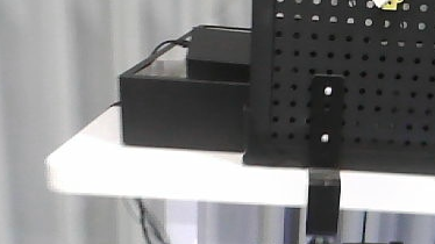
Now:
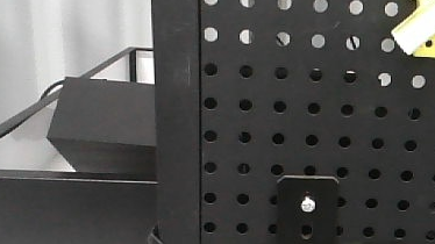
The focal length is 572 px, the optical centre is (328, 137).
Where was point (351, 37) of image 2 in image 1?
[351, 0]
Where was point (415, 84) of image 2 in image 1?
[384, 25]
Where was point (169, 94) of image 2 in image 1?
[258, 29]
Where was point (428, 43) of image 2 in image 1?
[389, 2]
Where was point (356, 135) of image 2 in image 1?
[353, 52]
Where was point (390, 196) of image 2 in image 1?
[372, 87]
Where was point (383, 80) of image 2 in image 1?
[368, 23]
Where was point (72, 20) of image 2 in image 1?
[145, 10]
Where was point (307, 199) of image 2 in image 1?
[327, 88]
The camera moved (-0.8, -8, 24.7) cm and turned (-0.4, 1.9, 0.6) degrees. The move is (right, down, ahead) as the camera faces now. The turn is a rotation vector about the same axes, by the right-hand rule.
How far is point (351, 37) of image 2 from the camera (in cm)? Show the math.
In image 1: (351, 0)
Lens distortion: small
Corrected for the turn = (351, 0) rotated by (0.4, -1.9, -0.6) degrees = (331, -4)
Parallax in y = -4 - 37 = -41 px
Pixels from centre = -4 - 137 = -141 px
Depth = (focal length · move down - pixels from centre · move ahead) / parallax = (572 · (-8) - (-141) · 24.7) / (-41) = (-4576 - (-3482.7)) / (-41) = -1093.3 / (-41) = 26.7 cm
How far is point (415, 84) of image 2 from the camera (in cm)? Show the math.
In image 1: (384, 25)
Lens distortion: small
Corrected for the turn = (384, 25) rotated by (0.4, -1.9, -0.6) degrees = (364, 21)
Parallax in y = 21 - 84 = -63 px
Pixels from centre = 21 - 137 = -116 px
Depth = (focal length · move down - pixels from centre · move ahead) / parallax = (572 · (-8) - (-116) · 24.7) / (-63) = (-4576 - (-2865.2)) / (-63) = -1710.8 / (-63) = 27.2 cm
